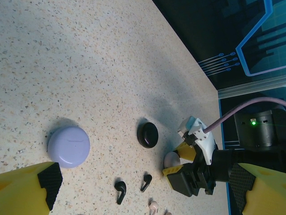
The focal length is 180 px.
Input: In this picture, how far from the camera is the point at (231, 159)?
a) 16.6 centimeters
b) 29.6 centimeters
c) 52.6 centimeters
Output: b) 29.6 centimeters
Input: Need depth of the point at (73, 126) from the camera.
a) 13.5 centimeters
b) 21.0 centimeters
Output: b) 21.0 centimeters
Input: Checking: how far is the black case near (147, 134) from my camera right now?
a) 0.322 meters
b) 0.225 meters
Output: a) 0.322 meters
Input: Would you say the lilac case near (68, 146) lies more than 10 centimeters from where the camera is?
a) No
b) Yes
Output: b) Yes
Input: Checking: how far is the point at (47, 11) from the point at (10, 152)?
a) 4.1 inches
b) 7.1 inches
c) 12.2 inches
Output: b) 7.1 inches
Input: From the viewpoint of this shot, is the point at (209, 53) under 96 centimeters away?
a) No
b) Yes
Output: b) Yes
